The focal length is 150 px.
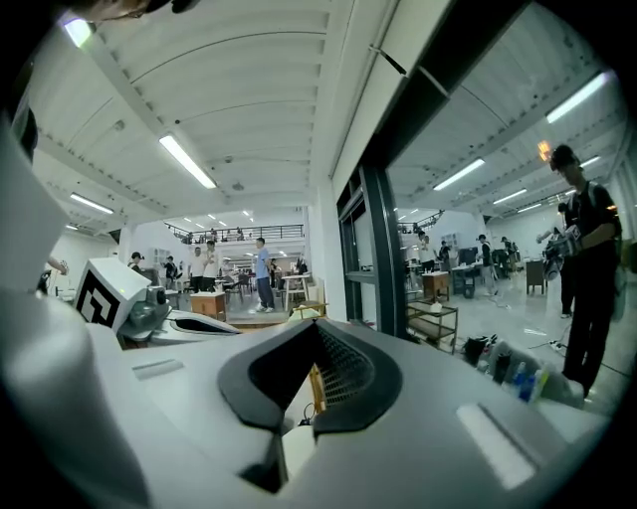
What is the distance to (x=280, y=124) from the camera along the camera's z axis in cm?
145.1

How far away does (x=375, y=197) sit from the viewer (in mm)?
1159

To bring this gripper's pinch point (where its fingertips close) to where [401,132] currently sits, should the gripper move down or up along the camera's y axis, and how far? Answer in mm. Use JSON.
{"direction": "up", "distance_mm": 984}

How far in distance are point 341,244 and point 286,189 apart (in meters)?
1.819

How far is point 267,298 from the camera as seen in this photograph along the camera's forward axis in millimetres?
3045

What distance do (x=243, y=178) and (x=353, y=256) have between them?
2.329m

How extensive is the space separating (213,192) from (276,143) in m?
1.839

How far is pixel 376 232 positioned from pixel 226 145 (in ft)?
7.134

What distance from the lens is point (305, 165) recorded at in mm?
2273

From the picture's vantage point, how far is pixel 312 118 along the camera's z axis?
1415mm

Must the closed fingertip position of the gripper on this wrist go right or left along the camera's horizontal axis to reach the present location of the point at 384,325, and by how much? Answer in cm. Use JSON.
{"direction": "right", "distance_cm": 51.5}

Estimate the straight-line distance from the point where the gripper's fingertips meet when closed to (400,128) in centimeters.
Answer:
144.7

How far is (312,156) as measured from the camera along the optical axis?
6.609 feet

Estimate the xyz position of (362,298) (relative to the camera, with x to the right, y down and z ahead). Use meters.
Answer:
(0.583, 0.628, 1.905)

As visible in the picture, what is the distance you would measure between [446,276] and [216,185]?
17.220 feet

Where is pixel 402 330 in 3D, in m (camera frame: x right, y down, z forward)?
(0.668, 0.632, 1.031)

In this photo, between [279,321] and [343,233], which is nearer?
[343,233]

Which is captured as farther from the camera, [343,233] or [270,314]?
[270,314]

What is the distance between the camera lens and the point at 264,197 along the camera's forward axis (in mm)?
3112

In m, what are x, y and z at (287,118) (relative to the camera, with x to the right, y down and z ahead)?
(-0.363, -1.529, 1.382)

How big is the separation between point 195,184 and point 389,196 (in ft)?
10.598

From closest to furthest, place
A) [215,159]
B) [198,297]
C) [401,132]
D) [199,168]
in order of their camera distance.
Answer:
[401,132], [199,168], [215,159], [198,297]

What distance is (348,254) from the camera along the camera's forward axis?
197.9 centimetres

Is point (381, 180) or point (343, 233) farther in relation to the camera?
point (343, 233)

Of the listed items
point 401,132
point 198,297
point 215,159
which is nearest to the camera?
point 401,132

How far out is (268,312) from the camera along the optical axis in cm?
300.9

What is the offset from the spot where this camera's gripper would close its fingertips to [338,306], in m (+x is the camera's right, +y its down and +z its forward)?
(0.272, 0.677, 1.804)
